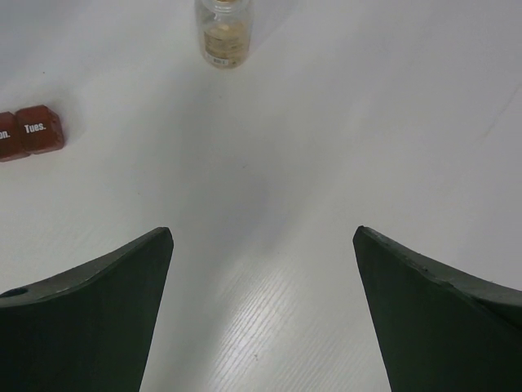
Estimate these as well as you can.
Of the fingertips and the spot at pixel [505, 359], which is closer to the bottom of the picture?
The spot at pixel [505, 359]
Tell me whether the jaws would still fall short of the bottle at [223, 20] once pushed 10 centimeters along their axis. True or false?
True
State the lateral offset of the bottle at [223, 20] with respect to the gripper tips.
Left 3.1 centimeters
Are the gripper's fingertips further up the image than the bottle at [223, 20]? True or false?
False
